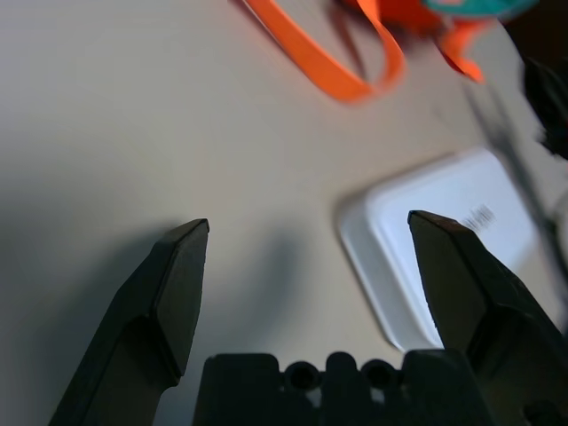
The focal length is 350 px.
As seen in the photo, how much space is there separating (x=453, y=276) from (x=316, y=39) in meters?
0.20

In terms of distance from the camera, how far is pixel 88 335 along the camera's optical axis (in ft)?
0.36

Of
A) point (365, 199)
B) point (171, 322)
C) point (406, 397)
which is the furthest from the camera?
point (365, 199)

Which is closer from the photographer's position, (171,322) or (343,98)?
(171,322)

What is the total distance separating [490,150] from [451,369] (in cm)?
39.0

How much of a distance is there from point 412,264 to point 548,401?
0.12 meters

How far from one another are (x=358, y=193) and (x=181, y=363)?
5.85 inches

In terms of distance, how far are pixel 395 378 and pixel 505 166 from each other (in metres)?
0.41

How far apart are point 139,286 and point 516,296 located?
86mm

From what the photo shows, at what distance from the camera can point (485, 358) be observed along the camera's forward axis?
0.08m

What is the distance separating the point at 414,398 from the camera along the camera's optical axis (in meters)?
0.06

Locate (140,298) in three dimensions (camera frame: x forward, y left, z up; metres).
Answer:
(0.081, 0.034, -0.019)

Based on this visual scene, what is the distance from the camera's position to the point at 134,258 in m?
0.12

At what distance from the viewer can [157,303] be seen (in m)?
0.08

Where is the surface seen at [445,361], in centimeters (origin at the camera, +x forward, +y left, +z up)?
(6.4, -2.9, -2.7)

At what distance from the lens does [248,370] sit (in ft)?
0.21

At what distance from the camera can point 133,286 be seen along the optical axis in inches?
3.34

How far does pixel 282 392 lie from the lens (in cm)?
6.1

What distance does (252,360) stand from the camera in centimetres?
6.7

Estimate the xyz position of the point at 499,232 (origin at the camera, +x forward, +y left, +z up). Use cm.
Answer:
(26.3, -16.2, -1.3)

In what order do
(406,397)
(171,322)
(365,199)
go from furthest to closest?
(365,199) > (171,322) > (406,397)

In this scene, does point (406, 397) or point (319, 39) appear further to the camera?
point (319, 39)
